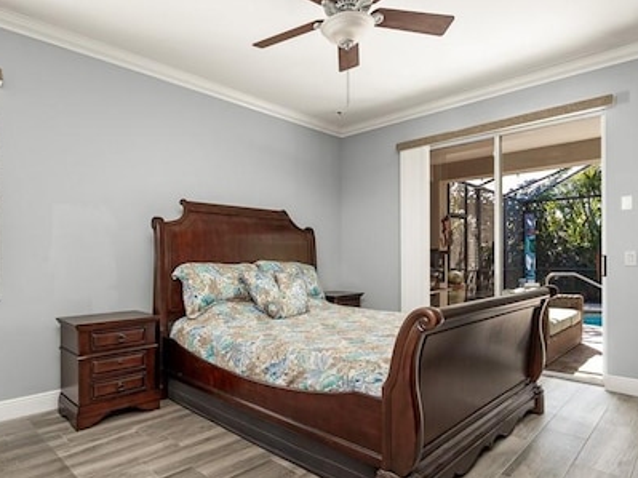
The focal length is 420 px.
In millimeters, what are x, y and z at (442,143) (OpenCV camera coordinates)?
(1271, -1016, 4880)

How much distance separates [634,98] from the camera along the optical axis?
3860 millimetres

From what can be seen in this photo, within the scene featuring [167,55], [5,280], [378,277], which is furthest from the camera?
[378,277]

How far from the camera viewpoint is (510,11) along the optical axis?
125 inches

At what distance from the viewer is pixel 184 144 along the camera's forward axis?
3.83 metres

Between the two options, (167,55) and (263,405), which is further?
(167,55)

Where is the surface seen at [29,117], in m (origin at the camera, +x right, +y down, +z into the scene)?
(-2.06, -0.86, 2.80)

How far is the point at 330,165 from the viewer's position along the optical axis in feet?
18.2

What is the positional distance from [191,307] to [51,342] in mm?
1042

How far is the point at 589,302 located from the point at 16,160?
602 cm

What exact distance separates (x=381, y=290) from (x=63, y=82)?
12.8 feet

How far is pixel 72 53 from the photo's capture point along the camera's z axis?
121 inches

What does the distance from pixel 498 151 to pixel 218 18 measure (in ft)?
10.00

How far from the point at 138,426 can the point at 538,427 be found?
2654 mm

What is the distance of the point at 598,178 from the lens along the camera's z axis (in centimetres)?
485

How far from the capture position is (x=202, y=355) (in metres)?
2.88

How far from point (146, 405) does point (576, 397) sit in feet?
11.0

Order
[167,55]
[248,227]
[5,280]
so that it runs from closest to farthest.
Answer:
[5,280]
[167,55]
[248,227]

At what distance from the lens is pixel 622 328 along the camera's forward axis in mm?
3803

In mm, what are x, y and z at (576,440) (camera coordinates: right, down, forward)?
(1542, 1244, 2790)

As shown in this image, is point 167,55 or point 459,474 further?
point 167,55

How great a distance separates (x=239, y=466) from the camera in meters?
2.21

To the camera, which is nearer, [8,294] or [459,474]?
[459,474]
